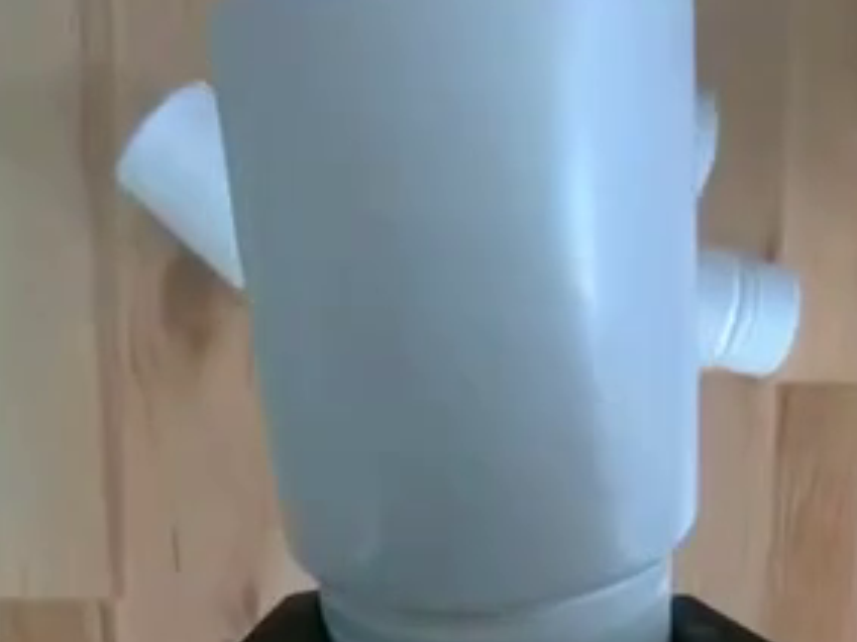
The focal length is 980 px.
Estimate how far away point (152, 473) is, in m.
0.325
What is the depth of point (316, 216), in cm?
7.4
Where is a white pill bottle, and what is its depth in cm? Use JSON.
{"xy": [455, 74], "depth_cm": 6.9}
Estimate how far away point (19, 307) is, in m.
0.317
